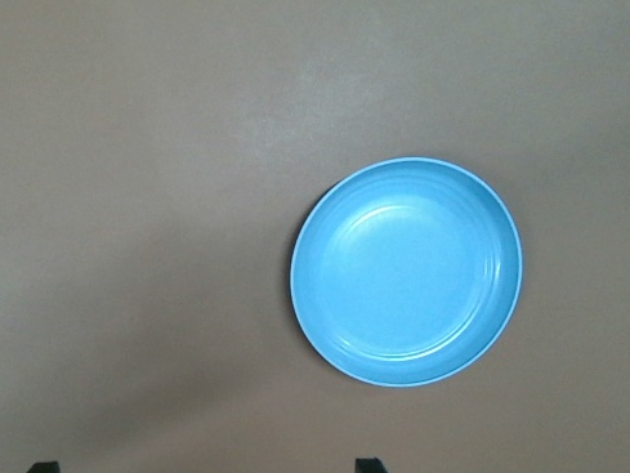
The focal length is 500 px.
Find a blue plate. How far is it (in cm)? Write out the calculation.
Pixel: (407, 263)
Edge pixels: (300, 325), (511, 219)
Apparent size = sqrt((511 - 300)**2 + (325 - 219)**2) = 236 px
Actual size ~ 19.7 cm
Distance = focal length * actual size / apparent size = 500 * 19.7 / 236 = 41.7 cm
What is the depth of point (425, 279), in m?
0.443
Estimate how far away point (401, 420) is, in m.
0.472
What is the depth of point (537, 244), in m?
0.443
